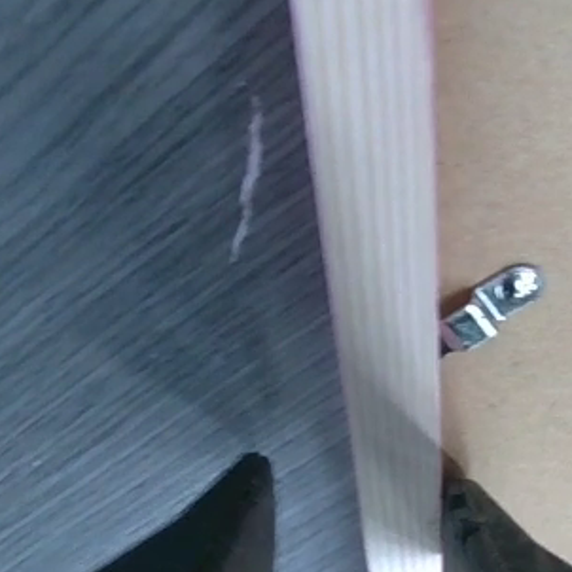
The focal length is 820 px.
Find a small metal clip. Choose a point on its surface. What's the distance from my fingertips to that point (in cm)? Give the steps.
Where the fingertips would meet: at (359, 485), depth ≈ 14.9 cm
Small metal clip: at (514, 288), depth ≈ 12.7 cm
Forward = object depth − fingertip depth = 12.7 − 14.9 = -2.2 cm
Right of the fingertips ≈ 2.5 cm
Down from the fingertips ≈ -3.3 cm
Straight-line distance = √(forward² + right² + down²) = √((-2.2)² + 2.5² + (-3.3)²) = 4.7 cm
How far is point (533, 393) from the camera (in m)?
0.144
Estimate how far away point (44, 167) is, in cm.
11.2
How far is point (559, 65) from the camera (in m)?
0.103
